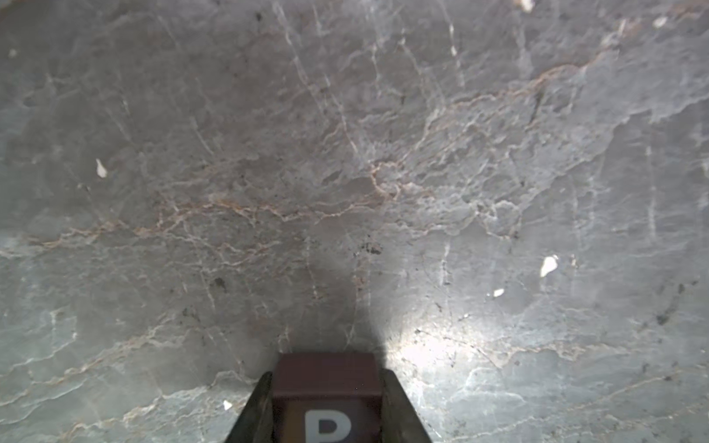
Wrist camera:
the small dark white-P cube seen at (x=325, y=430) depth: 78 millimetres
the spot at (x=553, y=169) depth: 86 millimetres
the spot at (x=232, y=242) depth: 81 millimetres
the spot at (x=200, y=55) depth: 70 millimetres
the spot at (x=174, y=137) depth: 74 millimetres
